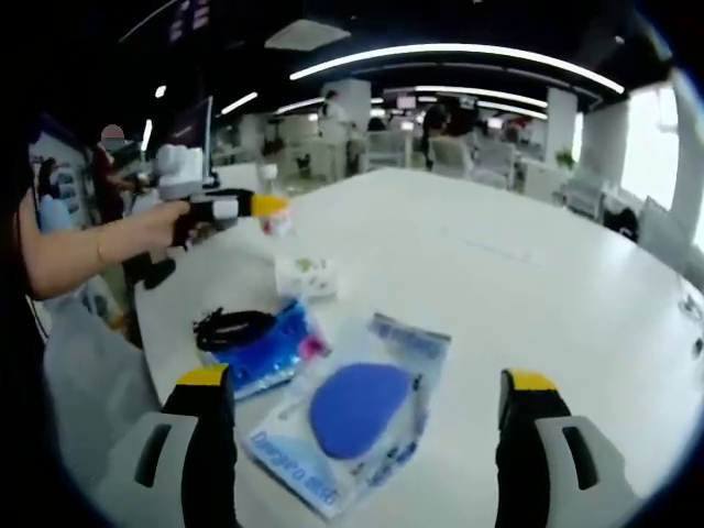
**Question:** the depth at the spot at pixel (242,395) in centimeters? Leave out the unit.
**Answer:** 19.7

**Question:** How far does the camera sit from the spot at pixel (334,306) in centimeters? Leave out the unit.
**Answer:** 31.9

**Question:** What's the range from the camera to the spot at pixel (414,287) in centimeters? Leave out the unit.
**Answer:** 34.6

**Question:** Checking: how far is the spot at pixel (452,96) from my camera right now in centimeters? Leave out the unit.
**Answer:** 235.0

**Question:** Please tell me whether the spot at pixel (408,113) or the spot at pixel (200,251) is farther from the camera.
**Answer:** spot at pixel (408,113)

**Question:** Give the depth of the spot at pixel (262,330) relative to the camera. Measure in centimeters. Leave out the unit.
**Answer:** 23.9

